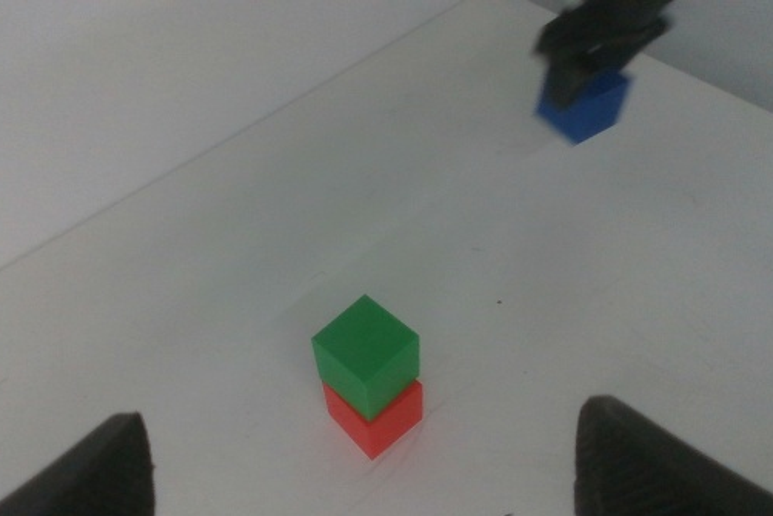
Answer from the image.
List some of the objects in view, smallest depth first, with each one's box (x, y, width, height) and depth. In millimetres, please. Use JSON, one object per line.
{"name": "green cube", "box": [313, 296, 106, 125], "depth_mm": 446}
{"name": "red cube", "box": [323, 380, 99, 79], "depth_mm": 495}

